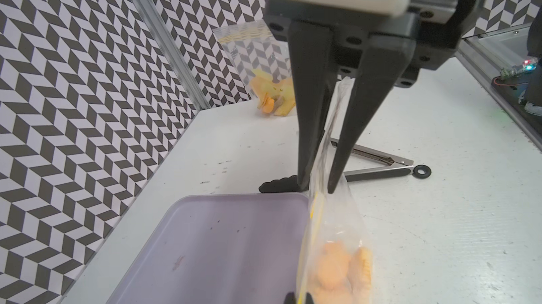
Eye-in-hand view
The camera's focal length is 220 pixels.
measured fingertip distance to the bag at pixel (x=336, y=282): 17 centimeters
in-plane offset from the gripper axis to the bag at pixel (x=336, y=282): right 5 centimeters / down 12 centimeters
